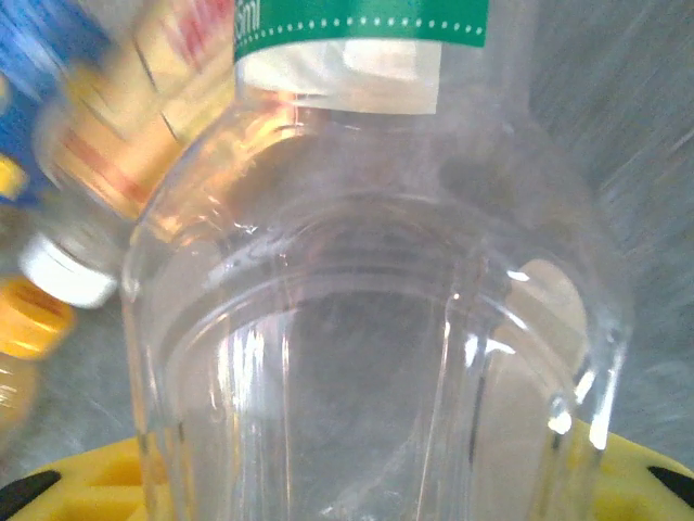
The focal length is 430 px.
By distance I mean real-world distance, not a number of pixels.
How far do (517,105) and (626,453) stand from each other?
0.158 metres

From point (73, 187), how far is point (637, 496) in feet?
0.542

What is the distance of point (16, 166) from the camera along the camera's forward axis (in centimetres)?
15.7

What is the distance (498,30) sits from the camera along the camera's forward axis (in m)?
0.186

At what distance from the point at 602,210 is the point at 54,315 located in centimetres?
23.4

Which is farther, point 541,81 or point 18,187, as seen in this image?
point 541,81

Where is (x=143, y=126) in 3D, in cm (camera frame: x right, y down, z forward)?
(-6.3, -4.3, 13.4)

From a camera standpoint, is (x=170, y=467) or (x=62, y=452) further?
(x=62, y=452)

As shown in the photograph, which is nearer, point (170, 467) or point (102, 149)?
point (170, 467)

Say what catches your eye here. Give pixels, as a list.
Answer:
- green label [363,20]

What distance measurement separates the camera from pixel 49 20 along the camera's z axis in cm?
14.4

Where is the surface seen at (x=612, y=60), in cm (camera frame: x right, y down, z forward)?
(11.9, -8.8, 18.6)

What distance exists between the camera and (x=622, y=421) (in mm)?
186

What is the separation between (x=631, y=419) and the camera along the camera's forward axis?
186mm

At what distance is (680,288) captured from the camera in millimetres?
184

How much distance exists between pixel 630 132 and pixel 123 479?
220 millimetres

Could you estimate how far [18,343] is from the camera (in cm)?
16.0

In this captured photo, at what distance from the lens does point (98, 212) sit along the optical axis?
0.477 ft
